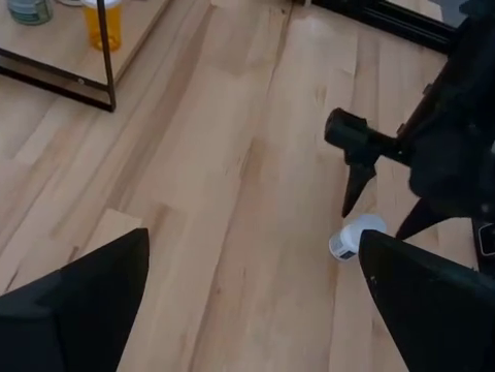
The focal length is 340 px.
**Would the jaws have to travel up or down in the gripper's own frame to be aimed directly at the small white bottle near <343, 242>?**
The gripper should go down.

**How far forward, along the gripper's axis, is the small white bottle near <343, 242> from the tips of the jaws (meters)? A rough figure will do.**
Around 0.24 meters to go.

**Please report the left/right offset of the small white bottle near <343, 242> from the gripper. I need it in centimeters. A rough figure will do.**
12 centimeters right.

